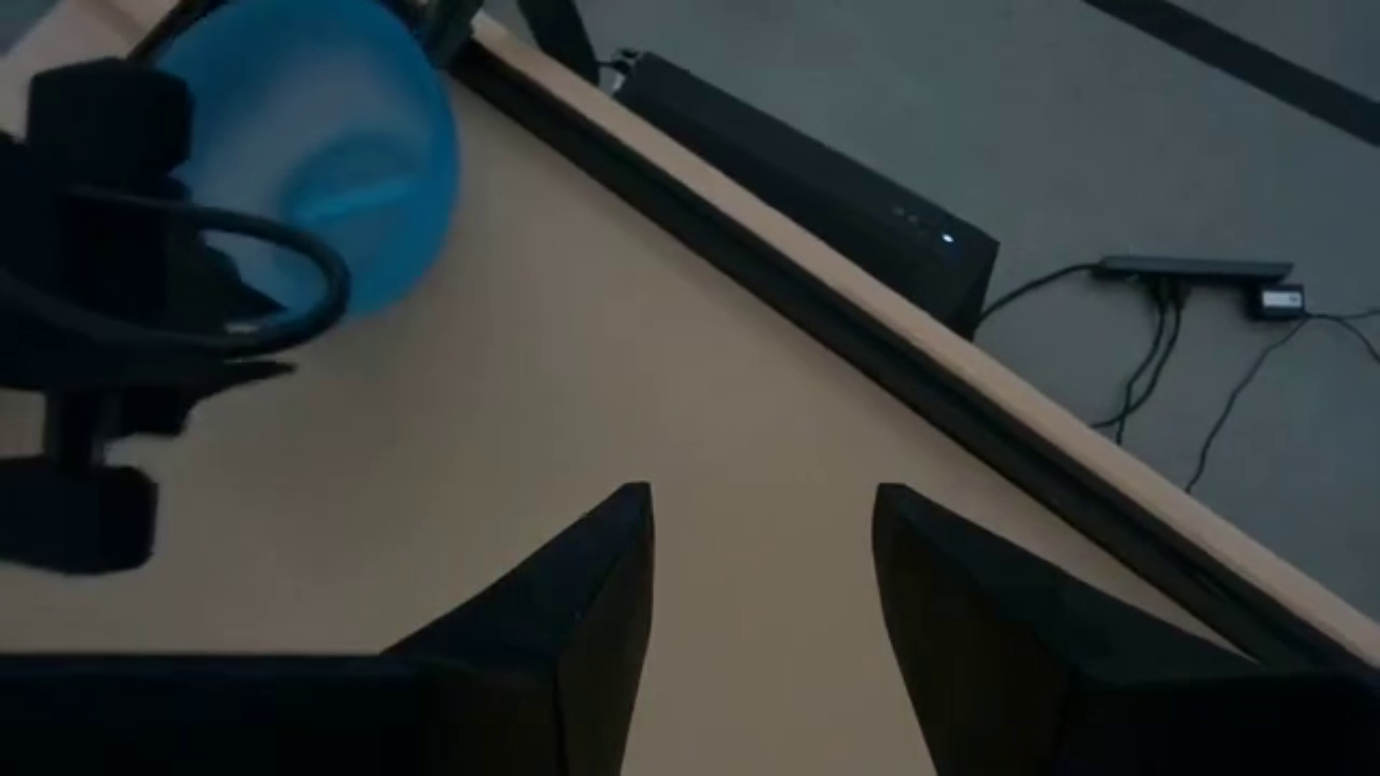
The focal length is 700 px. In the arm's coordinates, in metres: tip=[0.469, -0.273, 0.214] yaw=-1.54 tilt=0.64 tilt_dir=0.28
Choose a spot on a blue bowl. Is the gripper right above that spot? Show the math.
Blue bowl: at (324, 126)
Going straight down, the gripper lands at: (801, 552)
Error right in the picture ≈ -0.261 m
Error up in the picture ≈ 0.238 m
Picture right, in the arm's axes = (cos(yaw), sin(yaw)) = (cos(-1.54), sin(-1.54)) = (0.031, -1.000)
Picture up, in the arm's axes = (-sin(yaw), cos(yaw)) = (1.000, 0.031)
Move = error right × picture right + error up × picture up = -0.261 × (0.031, -1.000) + 0.238 × (1.000, 0.031) = (0.230, 0.268) m
Goal = tip + move = (0.469, -0.273) + (0.230, 0.268) = (0.699, -0.005) m
Length of the move = √(0.230² + 0.268²) = 0.353 m
Lined up (within 0.02 m)? 0.353 ≥ 0.02, so no
